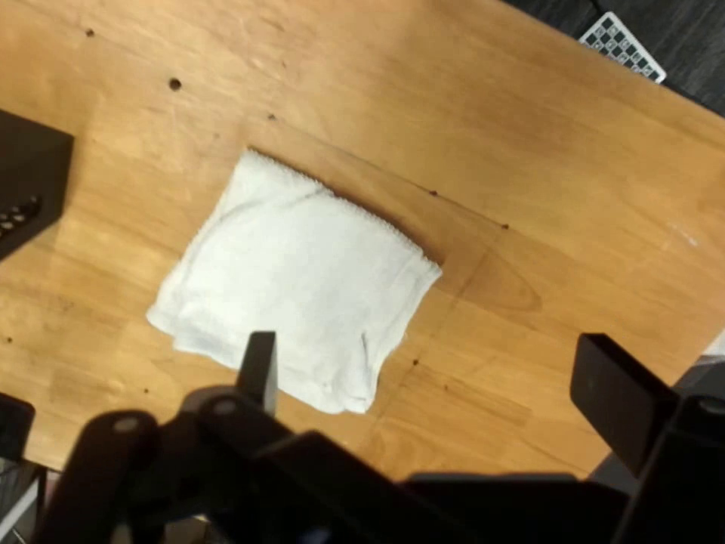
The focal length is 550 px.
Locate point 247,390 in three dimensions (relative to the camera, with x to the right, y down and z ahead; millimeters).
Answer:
(-26, 27, 123)

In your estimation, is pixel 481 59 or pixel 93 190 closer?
pixel 481 59

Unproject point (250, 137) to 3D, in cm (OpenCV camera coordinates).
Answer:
(-9.0, -10.7, 43.7)

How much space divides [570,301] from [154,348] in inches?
15.25

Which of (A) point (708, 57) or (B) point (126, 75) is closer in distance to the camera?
(B) point (126, 75)

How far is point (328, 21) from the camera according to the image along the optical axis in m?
0.402

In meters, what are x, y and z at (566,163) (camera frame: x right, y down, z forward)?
(0.160, -0.085, 0.451)

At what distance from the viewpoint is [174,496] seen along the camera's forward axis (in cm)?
10.9

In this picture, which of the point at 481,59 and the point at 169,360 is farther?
the point at 169,360

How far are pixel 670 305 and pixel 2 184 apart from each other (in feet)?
1.752

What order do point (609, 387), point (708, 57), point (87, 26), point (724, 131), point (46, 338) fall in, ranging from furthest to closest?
1. point (708, 57)
2. point (46, 338)
3. point (724, 131)
4. point (87, 26)
5. point (609, 387)

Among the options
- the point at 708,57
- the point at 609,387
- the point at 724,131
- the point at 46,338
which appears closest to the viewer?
the point at 609,387

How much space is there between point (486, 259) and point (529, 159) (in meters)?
0.090

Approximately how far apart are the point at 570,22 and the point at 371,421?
1017 millimetres

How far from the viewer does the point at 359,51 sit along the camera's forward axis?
41.1cm

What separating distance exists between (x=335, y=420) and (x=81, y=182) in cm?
32.6

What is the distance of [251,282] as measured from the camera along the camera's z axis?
0.474 meters

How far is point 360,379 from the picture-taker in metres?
0.504

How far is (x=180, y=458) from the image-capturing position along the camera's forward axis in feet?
0.352

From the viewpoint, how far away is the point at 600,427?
150mm

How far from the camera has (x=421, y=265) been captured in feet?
1.526

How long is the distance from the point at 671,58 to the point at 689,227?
95.4cm

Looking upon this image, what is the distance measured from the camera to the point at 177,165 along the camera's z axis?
1.460 feet
